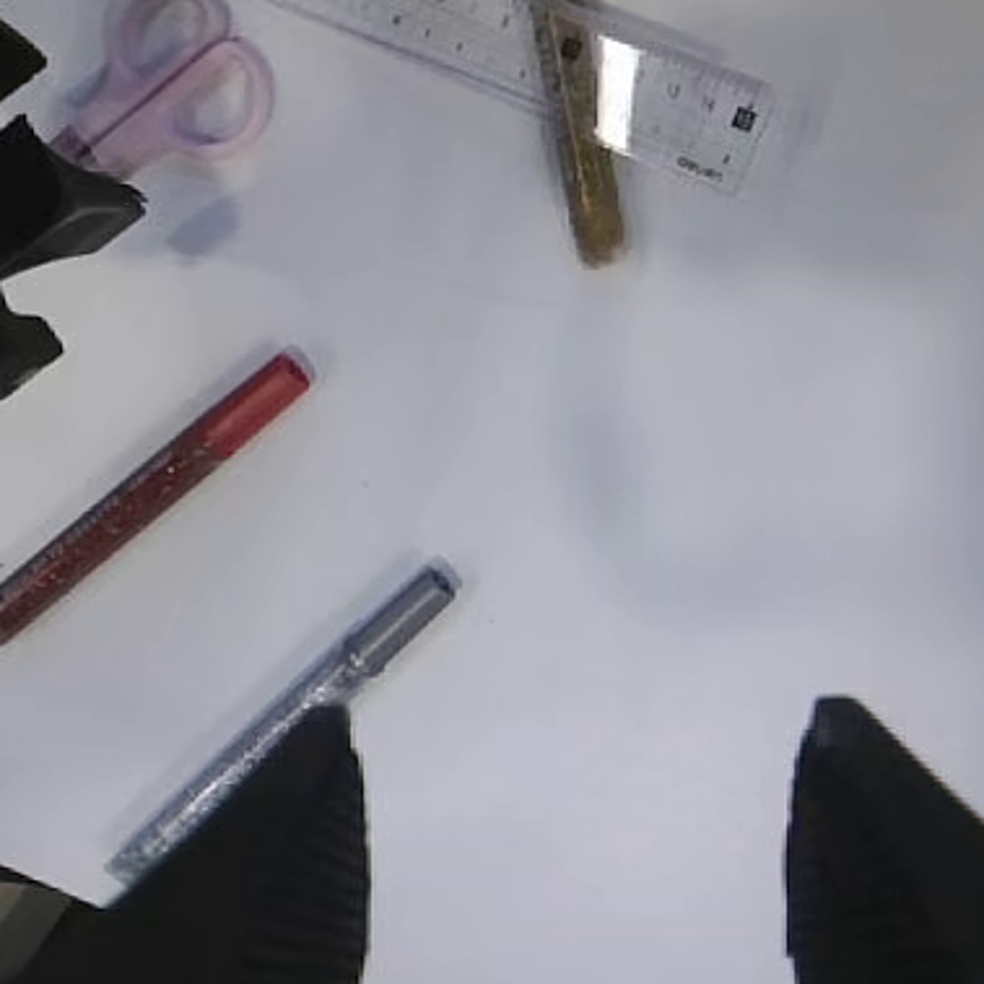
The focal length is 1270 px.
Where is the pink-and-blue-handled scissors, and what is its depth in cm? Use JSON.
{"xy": [175, 58], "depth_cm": 36.1}
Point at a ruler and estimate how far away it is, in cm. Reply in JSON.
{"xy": [671, 110], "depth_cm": 33.1}
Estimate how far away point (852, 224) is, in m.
0.335
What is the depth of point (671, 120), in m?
0.332
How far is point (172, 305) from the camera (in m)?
0.367
